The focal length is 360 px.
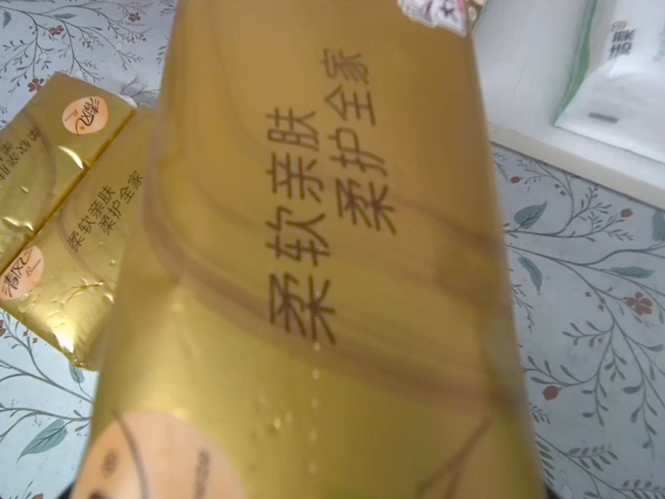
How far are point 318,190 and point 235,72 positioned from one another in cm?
3.8

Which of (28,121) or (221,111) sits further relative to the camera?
(28,121)

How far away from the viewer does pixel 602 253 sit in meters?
0.296

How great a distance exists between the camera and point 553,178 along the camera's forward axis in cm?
31.7

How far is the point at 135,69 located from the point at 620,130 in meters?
0.424

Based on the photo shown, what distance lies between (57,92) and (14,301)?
0.151 m

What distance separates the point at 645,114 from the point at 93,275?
0.337m

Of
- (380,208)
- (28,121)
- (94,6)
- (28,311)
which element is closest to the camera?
(380,208)

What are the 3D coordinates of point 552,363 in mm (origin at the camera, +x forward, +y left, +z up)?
(271, -152, -73)

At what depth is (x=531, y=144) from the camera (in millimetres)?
255

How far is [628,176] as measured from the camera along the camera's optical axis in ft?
0.799

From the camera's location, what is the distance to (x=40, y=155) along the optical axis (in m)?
0.232

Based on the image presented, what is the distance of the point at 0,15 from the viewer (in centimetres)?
38.0

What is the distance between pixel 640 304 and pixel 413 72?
29.5 cm

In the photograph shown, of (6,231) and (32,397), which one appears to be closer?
(6,231)

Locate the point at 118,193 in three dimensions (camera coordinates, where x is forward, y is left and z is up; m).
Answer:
(0.222, 0.141, 0.034)

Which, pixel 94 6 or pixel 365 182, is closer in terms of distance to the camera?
pixel 365 182

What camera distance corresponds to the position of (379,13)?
0.092m

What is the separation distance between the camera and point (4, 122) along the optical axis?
1.091ft

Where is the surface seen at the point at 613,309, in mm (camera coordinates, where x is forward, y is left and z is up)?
(283, -204, -39)

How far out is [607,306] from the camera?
284 millimetres

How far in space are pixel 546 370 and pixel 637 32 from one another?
0.202 metres

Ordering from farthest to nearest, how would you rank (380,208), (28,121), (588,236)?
(588,236) > (28,121) > (380,208)
